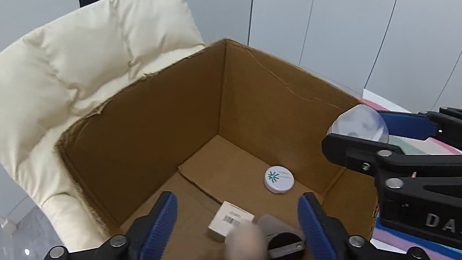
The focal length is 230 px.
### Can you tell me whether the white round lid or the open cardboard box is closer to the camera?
open cardboard box

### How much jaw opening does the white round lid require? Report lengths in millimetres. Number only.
59

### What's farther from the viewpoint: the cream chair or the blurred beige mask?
cream chair

